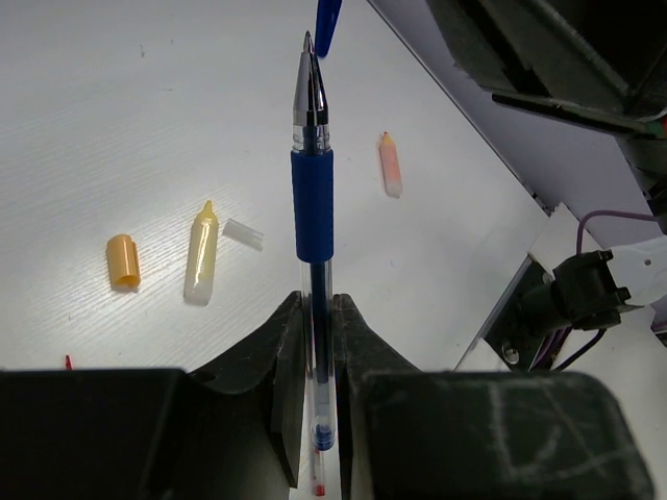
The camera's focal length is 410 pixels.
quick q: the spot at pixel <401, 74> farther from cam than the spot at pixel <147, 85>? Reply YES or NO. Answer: YES
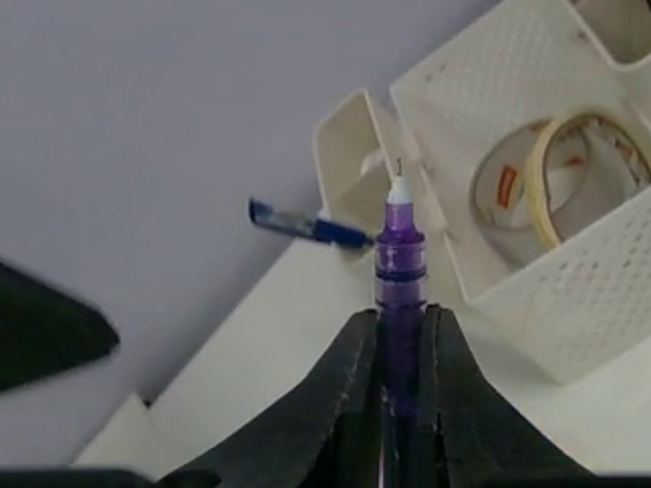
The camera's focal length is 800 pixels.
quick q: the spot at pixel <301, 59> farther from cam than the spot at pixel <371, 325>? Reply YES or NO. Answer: YES
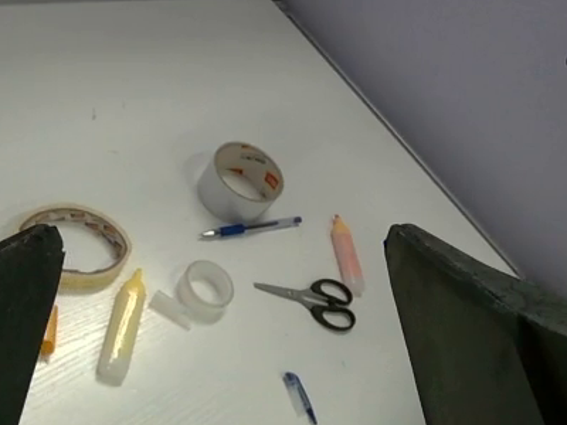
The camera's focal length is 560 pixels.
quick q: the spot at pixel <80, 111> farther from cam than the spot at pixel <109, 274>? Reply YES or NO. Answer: YES
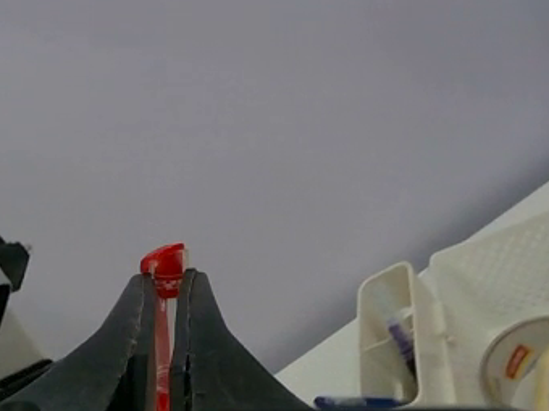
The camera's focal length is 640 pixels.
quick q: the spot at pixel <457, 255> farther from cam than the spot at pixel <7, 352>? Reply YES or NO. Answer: YES
